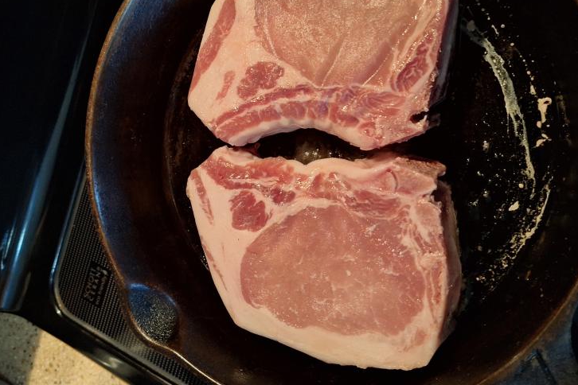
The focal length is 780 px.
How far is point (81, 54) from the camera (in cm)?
49.6
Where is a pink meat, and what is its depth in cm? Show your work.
Location: (333, 252)
Opposite edges: (186, 191), (455, 301)
Size in pixels = sqrt((455 - 186)^2 + (301 - 191)^2) = 291 px
Actual size ≈ 15.5 cm
Distance from the camera = focal length * actual size / size in pixels = 780 * 15.5 / 291 = 41.5 cm
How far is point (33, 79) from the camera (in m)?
0.473
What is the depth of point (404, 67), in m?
0.396
